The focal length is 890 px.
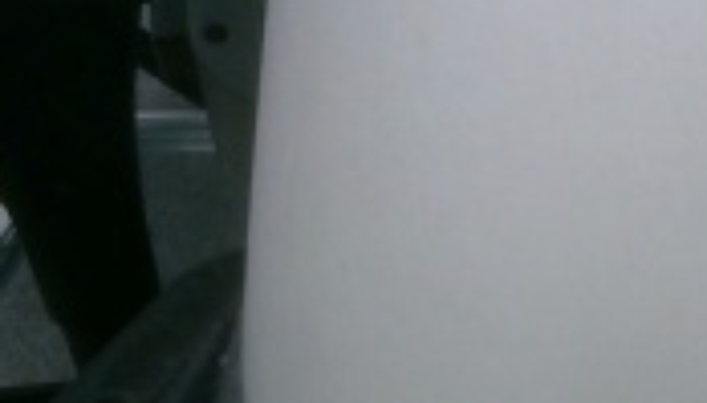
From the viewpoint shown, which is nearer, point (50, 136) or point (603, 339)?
point (603, 339)

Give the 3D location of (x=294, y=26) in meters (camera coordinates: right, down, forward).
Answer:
(-0.005, -0.015, 0.078)

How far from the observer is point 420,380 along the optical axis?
6.2cm

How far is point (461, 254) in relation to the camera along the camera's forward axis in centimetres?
6.3

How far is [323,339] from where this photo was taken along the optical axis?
0.07 m

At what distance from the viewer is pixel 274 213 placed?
74 millimetres

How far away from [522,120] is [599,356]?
0.02 metres

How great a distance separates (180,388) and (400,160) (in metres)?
0.03

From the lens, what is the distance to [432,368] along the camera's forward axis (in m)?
0.06

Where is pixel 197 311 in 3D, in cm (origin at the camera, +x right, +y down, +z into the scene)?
(-1.4, 1.0, 8.3)

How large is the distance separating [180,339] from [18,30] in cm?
32.2

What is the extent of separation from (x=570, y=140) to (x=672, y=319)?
1.5cm

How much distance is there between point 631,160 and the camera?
0.06m

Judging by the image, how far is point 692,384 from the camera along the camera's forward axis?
0.06 meters

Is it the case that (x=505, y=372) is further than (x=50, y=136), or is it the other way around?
(x=50, y=136)

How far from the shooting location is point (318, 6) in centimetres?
7.5

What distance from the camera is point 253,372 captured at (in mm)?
73

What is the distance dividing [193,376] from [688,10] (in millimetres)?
48

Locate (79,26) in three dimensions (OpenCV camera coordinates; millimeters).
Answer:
(-103, -67, 368)

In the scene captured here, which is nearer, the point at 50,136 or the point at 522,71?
the point at 522,71
